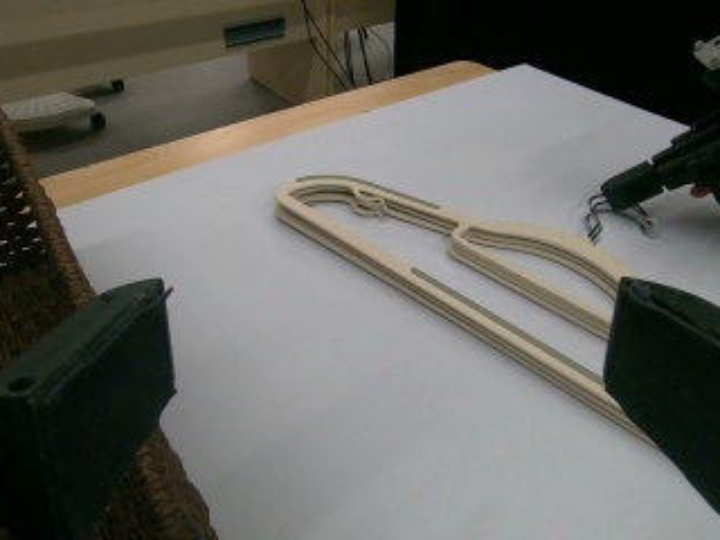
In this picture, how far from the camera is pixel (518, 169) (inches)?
18.6 inches
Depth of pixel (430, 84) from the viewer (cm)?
66.8 centimetres
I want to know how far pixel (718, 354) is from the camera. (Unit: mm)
72 millimetres
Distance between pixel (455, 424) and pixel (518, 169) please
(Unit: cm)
28.9 centimetres
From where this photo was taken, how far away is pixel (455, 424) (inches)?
10.5 inches
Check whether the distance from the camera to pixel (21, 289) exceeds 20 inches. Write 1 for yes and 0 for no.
0
